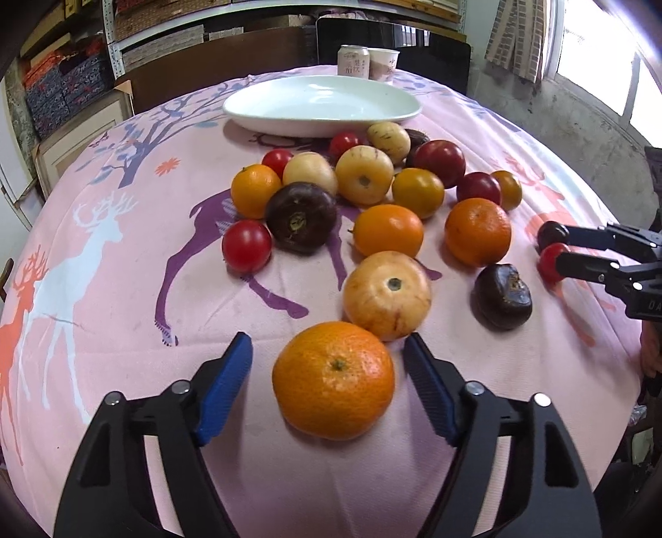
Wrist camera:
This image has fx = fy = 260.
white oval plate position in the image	column 248, row 116
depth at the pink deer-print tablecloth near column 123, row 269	15 cm
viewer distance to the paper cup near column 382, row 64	39 cm
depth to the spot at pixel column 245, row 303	14 cm
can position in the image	column 353, row 61
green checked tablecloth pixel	Not visible
